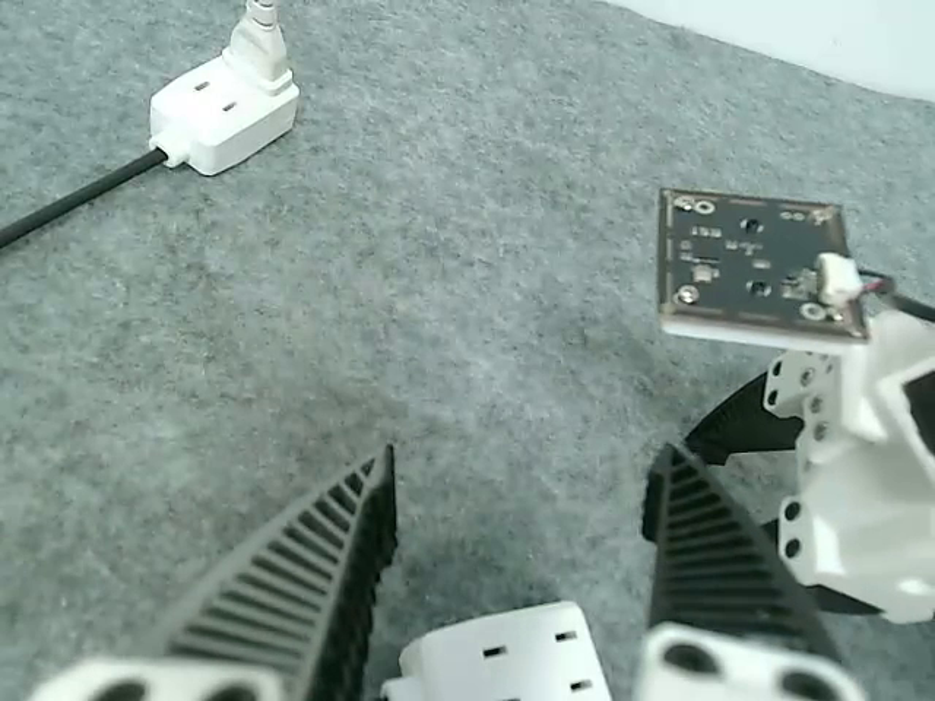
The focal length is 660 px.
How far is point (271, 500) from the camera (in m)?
0.18
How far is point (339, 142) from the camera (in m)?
0.27
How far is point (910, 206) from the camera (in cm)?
48.5
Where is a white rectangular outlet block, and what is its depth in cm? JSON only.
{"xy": [495, 665], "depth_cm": 16.1}
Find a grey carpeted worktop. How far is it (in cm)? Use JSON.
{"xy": [482, 292], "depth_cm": 25.8}
